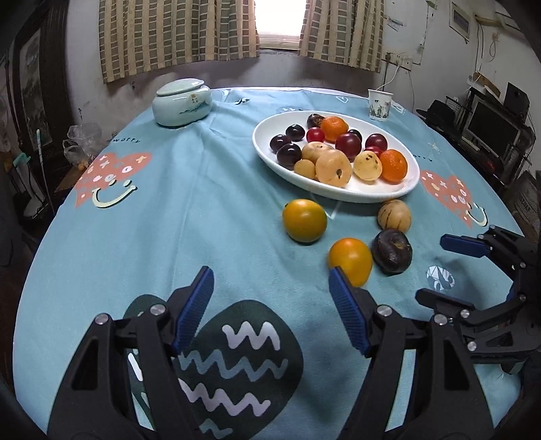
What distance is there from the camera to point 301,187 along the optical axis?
226mm

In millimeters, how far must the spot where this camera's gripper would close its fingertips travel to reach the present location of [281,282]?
38

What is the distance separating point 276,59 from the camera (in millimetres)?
869

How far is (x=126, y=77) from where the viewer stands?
0.78 m

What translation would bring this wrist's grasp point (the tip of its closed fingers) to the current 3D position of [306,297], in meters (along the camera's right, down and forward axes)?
(0.029, 0.031, 0.023)

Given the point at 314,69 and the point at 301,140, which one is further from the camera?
the point at 314,69

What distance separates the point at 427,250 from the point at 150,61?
4.203 ft

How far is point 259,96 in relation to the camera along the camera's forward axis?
1.679ft

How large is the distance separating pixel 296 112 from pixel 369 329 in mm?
374

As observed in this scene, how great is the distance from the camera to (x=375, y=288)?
0.16m

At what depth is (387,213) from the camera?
0.20 metres

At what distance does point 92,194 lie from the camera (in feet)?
0.71

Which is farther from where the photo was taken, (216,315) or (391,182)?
(391,182)

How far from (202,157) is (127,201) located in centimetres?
12.5

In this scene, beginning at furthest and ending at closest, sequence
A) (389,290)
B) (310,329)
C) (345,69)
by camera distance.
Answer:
(345,69)
(389,290)
(310,329)

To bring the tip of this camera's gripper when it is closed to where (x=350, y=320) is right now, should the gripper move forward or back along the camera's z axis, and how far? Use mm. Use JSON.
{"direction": "back", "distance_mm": 50}

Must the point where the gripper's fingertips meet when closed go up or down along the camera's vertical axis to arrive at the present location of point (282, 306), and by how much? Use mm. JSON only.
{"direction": "down", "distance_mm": 35}

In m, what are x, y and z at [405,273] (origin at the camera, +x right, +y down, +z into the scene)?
(0.134, 0.059, 0.169)

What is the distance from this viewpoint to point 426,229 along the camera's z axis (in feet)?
0.69

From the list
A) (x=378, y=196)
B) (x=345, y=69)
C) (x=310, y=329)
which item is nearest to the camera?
(x=310, y=329)

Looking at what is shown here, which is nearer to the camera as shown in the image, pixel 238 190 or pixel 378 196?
pixel 378 196

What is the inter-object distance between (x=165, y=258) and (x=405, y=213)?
243 millimetres

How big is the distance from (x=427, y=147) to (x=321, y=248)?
0.42 m

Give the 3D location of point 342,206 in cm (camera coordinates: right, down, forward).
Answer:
(8.2, -0.9, 22.8)

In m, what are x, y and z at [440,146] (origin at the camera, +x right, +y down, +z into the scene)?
(0.447, -0.179, 0.387)

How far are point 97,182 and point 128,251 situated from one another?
0.536 ft

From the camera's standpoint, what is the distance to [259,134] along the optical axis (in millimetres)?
290
